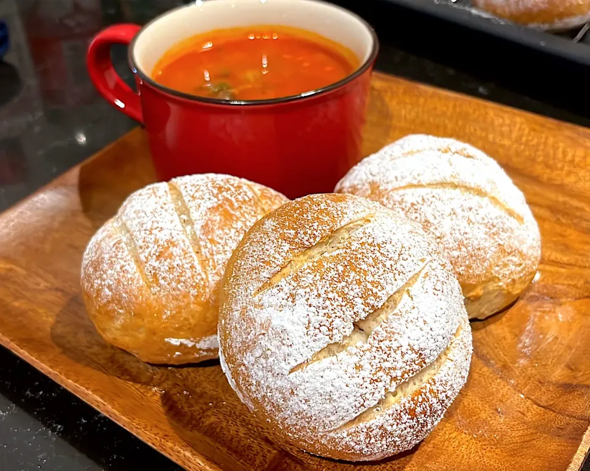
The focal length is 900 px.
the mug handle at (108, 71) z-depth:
38.2 cm
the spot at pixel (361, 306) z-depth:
27.4 cm
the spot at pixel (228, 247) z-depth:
30.3 cm
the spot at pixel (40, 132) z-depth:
45.7 cm
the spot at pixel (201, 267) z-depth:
29.9 cm
